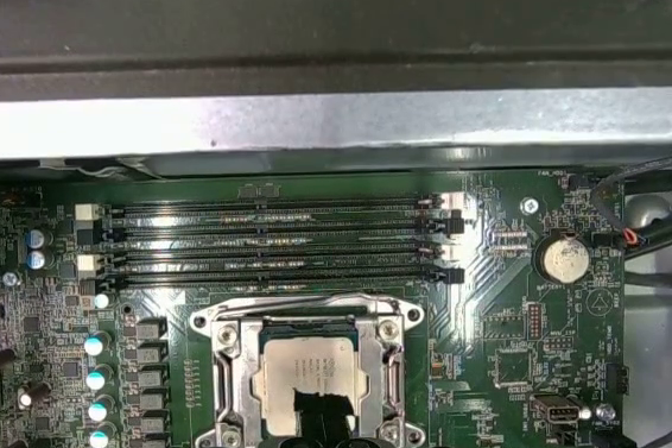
Suppose wrapping paper unrolled sideways across the frame reached the cpu first and the round coin battery at [564, 257] second. Which edge, right or left, did it start at?
=> left
Which side of the round coin battery at [564, 257] would I tap, right or left as seen in the image, to move it farther from the cpu?
=> left
Scanning upward from the bottom edge of the image, which of the round coin battery at [564, 257] or the cpu do you hit first?
=> the cpu
